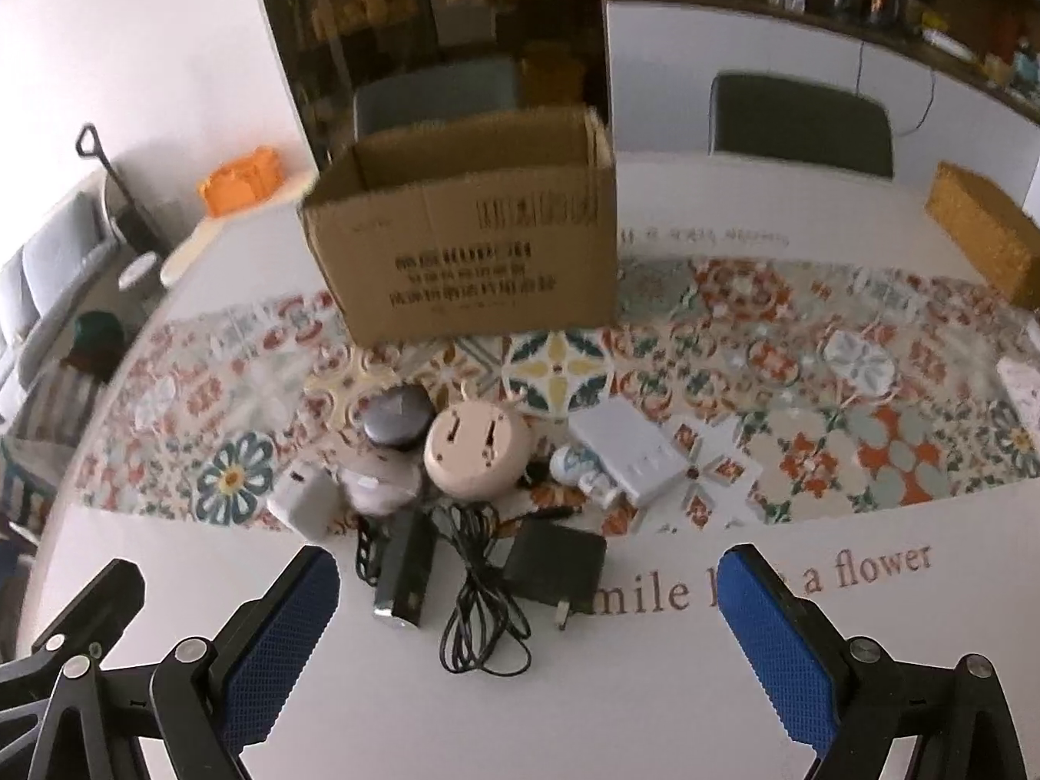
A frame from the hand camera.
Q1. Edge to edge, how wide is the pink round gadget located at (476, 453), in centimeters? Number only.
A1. 6.8

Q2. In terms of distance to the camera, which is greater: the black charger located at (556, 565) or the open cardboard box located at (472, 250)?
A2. open cardboard box

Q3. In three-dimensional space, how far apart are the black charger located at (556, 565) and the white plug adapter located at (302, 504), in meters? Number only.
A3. 0.163

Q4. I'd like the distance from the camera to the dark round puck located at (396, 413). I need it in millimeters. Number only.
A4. 326

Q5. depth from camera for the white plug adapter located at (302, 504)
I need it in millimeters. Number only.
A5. 274

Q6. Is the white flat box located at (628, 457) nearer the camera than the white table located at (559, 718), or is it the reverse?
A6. white table

